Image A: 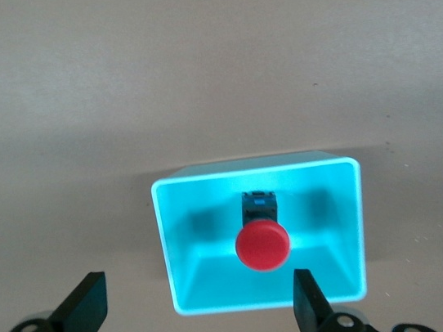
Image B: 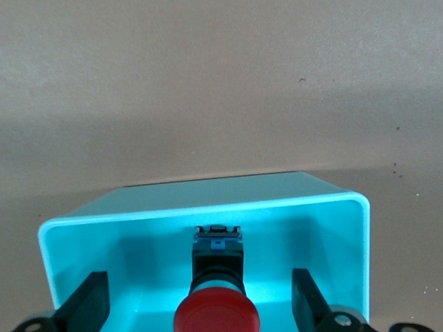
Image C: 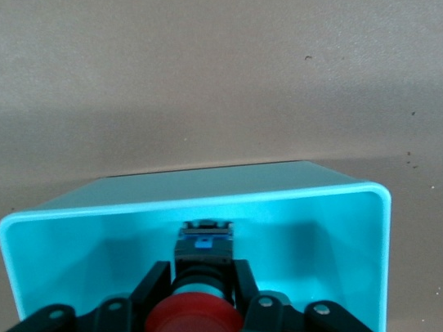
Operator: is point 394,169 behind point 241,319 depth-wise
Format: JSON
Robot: {"answer": true}
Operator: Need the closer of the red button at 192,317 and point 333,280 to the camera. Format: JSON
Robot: {"answer": "red button at 192,317"}
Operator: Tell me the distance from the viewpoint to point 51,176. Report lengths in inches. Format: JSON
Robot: {"answer_in": 7}
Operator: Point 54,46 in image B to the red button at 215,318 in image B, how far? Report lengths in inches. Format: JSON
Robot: {"answer_in": 7}
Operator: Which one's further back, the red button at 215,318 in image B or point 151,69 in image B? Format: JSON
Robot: {"answer": "point 151,69 in image B"}
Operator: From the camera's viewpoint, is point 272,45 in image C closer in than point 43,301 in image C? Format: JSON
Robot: {"answer": false}
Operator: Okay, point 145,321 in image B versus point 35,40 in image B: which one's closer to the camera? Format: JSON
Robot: {"answer": "point 35,40 in image B"}
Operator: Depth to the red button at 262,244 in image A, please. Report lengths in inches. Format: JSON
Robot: {"answer_in": 9}
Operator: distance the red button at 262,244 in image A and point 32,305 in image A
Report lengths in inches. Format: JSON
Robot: {"answer_in": 11}
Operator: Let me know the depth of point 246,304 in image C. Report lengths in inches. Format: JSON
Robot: {"answer_in": 5}
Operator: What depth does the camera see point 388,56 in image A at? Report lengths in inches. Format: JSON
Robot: {"answer_in": 10}
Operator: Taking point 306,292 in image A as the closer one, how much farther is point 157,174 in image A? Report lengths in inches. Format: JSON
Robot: {"answer_in": 7}
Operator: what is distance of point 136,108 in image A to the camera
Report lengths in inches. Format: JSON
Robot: {"answer_in": 11}
